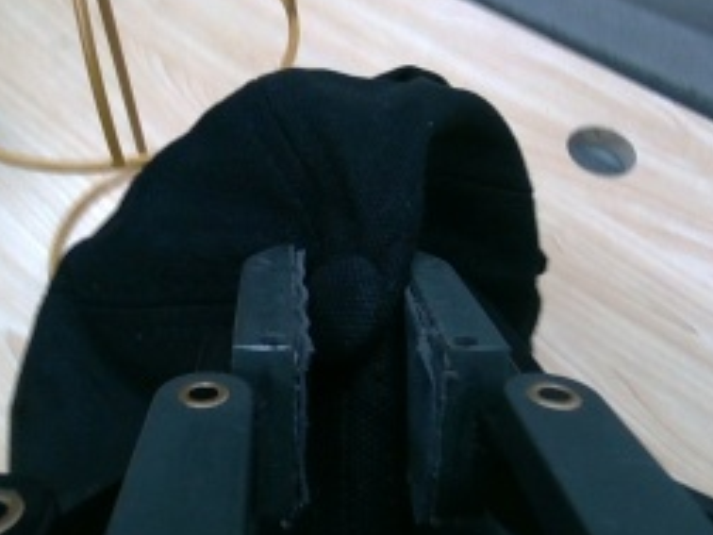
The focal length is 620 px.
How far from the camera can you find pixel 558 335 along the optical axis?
0.391 metres

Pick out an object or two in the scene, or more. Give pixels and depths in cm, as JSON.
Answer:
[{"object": "black cloth", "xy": [355, 290], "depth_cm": 10.7}]

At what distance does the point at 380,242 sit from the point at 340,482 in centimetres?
4.2

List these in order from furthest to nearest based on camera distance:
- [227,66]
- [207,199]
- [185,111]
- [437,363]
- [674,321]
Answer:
[227,66], [185,111], [674,321], [207,199], [437,363]

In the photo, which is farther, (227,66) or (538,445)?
(227,66)

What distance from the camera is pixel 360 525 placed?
9.6cm

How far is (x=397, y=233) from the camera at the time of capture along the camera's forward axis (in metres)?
0.113

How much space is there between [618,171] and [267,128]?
39.3 cm

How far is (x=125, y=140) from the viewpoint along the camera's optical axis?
17.57 inches

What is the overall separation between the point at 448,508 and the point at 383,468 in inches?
0.55

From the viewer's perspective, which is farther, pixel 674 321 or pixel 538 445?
pixel 674 321

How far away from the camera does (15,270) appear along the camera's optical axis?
1.246 ft

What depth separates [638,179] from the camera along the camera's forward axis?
18.15 inches

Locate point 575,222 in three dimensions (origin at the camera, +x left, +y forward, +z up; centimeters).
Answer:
(-14.8, 43.7, 3.1)

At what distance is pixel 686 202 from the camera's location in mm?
454

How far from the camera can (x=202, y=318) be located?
0.126 m

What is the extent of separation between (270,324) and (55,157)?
0.416 m

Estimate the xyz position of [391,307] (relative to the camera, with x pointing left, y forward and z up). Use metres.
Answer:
(-0.006, 0.106, -0.007)
